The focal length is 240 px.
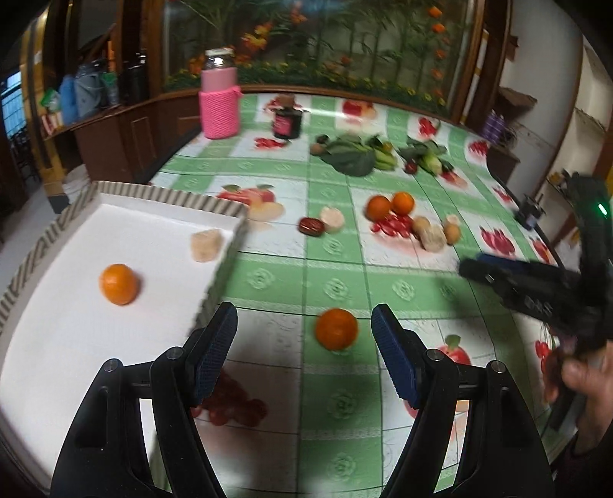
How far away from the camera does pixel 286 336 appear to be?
6.69 inches

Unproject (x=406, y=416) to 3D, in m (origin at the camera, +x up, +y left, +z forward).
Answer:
(-0.123, -0.076, 0.130)

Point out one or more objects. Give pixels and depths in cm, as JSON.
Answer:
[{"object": "pale chunk", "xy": [206, 245], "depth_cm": 19.9}, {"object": "loose orange", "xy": [336, 330], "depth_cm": 15.5}]

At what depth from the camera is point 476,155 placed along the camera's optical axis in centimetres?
52.4

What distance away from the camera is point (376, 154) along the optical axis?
363 millimetres

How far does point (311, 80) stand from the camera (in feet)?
3.391

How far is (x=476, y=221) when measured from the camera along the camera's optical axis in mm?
320

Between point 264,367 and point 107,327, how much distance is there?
137 millimetres

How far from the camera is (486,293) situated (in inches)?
8.60

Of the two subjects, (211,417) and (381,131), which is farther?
(381,131)

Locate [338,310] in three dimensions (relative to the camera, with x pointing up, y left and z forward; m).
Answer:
(-0.044, -0.025, 0.167)

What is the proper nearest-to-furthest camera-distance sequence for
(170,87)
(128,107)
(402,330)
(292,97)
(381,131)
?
(402,330), (292,97), (381,131), (128,107), (170,87)

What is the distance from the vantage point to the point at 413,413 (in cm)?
13.2

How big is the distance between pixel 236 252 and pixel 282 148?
265 millimetres

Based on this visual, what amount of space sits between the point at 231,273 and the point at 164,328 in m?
0.079

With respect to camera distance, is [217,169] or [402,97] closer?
[217,169]

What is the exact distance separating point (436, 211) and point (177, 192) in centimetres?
34.7

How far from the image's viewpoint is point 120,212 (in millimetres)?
225
